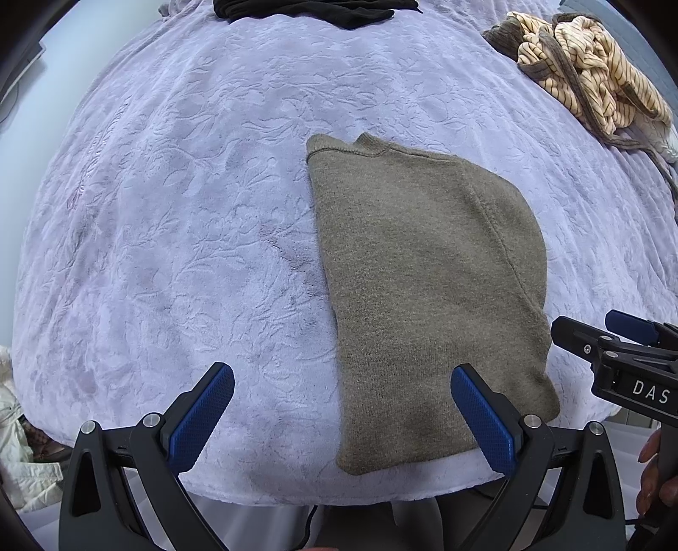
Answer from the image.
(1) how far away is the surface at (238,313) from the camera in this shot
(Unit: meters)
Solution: Approximately 0.203 m.
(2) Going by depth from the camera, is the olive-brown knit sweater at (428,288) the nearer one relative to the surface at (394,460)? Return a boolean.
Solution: false
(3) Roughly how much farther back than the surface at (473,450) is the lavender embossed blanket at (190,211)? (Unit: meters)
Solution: It's 0.031 m farther away.
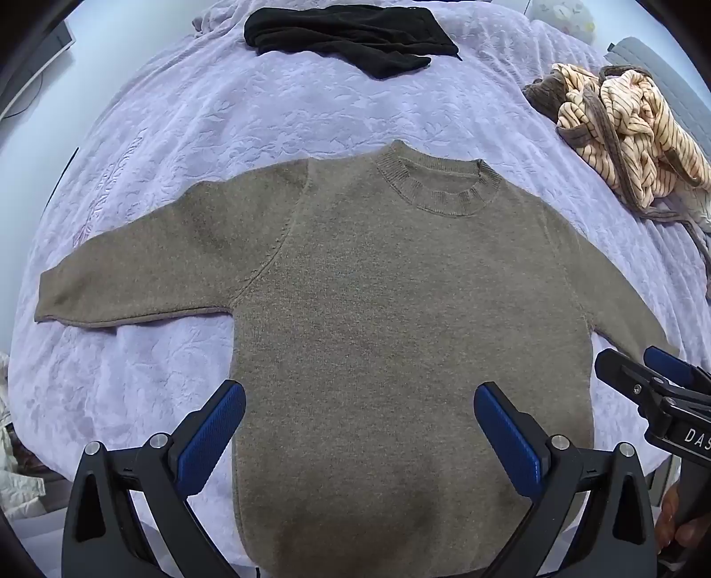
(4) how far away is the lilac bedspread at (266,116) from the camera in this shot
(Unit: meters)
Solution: Approximately 0.309 m.
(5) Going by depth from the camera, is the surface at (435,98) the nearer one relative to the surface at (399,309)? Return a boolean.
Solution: false
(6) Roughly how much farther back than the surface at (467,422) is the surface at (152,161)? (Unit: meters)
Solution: It's 0.047 m farther away.
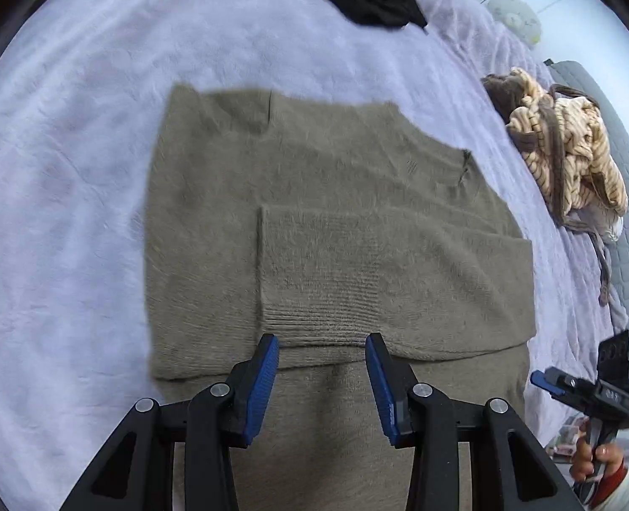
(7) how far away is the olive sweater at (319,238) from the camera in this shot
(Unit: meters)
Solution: Approximately 0.163 m.
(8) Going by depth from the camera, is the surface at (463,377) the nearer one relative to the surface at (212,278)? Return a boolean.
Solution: false
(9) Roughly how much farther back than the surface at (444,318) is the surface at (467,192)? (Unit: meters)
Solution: It's 0.055 m farther away.
